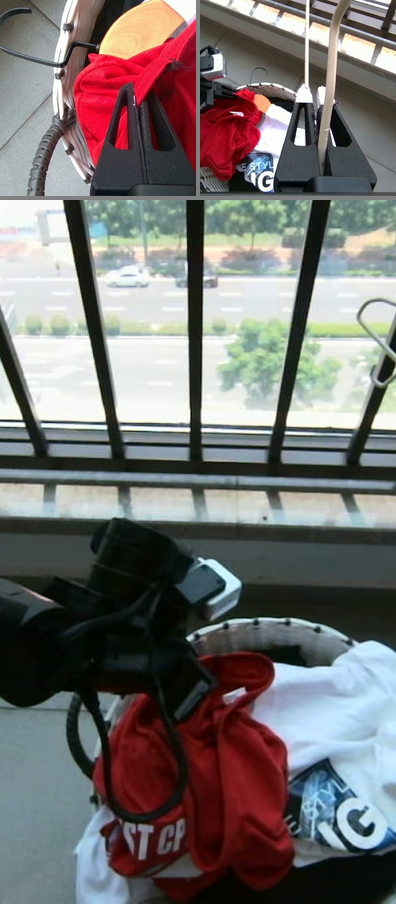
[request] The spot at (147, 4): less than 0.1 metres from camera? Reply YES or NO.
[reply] NO
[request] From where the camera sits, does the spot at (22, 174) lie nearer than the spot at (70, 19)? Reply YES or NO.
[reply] NO
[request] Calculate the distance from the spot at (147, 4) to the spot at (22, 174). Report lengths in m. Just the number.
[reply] 0.574
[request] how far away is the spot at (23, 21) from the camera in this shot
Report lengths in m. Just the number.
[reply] 0.518
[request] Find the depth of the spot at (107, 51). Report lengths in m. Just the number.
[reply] 0.189
